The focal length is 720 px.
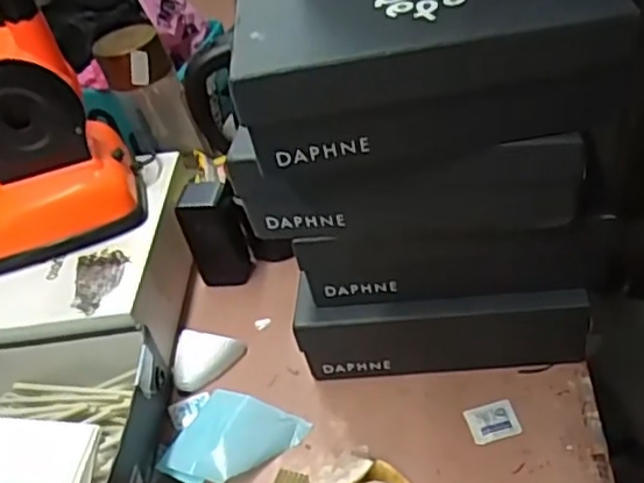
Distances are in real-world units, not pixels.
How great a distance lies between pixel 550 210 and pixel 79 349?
50.0 centimetres

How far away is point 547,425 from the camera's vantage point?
2.226ft

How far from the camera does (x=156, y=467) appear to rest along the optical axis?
0.718 metres

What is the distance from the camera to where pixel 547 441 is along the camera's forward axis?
66.4cm

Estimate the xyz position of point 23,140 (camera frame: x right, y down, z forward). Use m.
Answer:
(-0.305, -0.103, 0.802)

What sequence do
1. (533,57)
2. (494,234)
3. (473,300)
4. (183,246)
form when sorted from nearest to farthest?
(533,57) → (494,234) → (473,300) → (183,246)

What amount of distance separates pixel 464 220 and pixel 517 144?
81mm

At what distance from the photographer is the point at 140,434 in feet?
2.422

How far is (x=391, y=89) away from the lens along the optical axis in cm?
53.1

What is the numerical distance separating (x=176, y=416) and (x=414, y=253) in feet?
1.043

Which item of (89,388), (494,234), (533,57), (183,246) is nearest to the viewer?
(533,57)

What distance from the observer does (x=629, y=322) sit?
1.058 meters

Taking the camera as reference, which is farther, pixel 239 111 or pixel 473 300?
pixel 473 300

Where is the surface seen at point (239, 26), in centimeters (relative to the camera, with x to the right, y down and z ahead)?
(-6.0, -16.4, 57.6)

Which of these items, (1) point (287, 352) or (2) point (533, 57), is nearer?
(2) point (533, 57)

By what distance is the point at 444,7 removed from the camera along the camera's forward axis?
55.5 cm

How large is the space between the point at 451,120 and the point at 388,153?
0.182ft

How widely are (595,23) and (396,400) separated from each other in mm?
417

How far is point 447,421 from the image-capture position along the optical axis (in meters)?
0.712

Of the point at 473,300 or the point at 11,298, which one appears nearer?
the point at 473,300

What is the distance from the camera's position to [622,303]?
107.9 cm

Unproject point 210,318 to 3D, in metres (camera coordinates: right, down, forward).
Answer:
(-0.127, 0.091, 0.858)

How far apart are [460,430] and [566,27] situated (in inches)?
15.64
